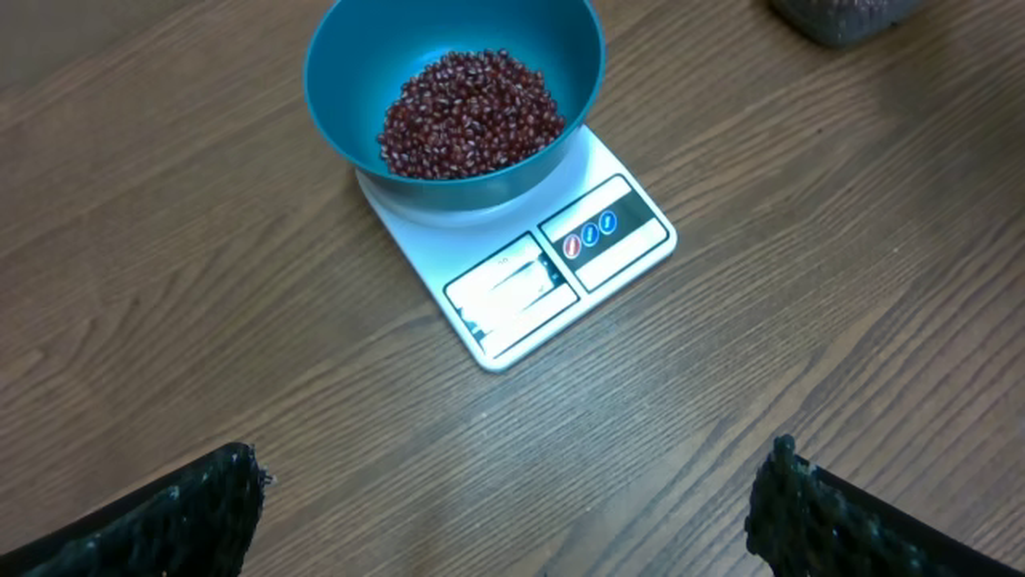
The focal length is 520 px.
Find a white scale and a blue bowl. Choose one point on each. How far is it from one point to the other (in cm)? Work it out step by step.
White scale: at (521, 263), depth ≈ 32.8 cm
Blue bowl: at (381, 37), depth ≈ 33.4 cm
Gap across the image ≈ 17.2 cm
Depth gap = 33.4 − 32.8 = 0.6 cm
Total distance = √(gap across the image² + depth gap²) = √(17.2² + 0.6²) = 17.2 cm
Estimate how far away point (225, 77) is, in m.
0.43
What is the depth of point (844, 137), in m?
0.37
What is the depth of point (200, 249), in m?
0.37
